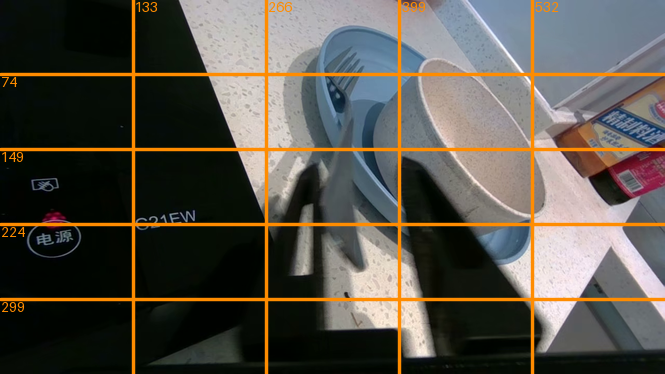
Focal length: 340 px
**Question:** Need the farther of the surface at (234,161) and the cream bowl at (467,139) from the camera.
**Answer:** cream bowl at (467,139)

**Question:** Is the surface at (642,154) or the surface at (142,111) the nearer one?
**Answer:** surface at (142,111)

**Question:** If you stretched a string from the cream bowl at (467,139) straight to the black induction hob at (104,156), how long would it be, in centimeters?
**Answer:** 23.3

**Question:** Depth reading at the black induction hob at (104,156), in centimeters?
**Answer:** 11.8

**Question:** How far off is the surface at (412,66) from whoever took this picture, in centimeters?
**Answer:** 28.7

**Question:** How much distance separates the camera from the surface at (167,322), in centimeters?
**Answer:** 10.2

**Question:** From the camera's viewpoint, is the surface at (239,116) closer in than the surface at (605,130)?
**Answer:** Yes.

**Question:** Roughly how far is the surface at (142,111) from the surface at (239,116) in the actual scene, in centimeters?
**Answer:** 4.7

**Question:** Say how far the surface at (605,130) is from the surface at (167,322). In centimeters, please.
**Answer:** 57.5

